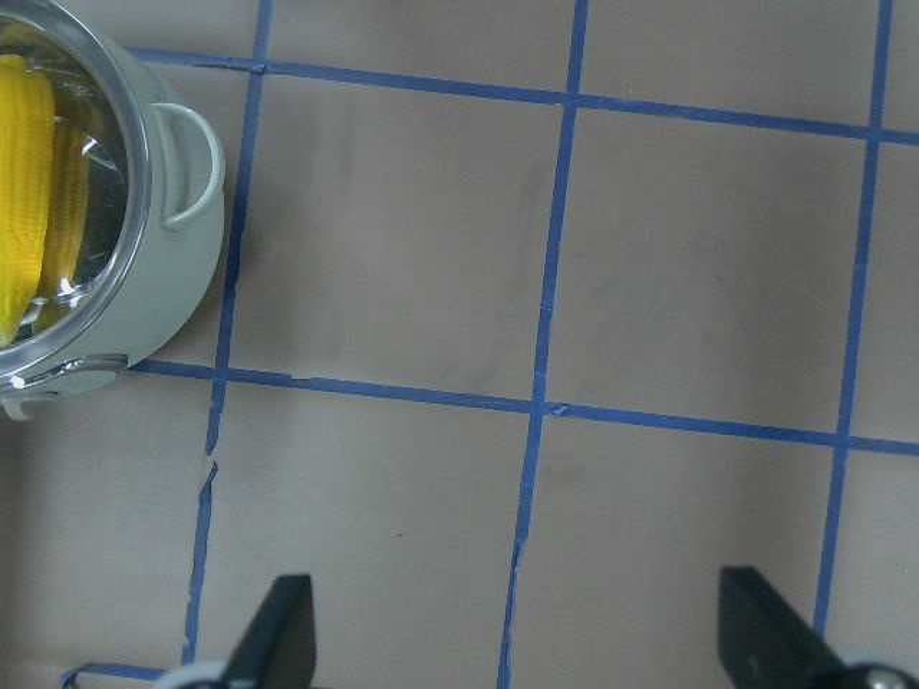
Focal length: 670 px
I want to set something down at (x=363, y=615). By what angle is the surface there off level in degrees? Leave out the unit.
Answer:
0
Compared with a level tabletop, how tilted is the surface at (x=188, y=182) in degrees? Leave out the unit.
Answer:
77
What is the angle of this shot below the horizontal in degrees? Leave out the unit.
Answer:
90
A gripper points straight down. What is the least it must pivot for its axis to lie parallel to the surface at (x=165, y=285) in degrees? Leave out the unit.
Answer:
2
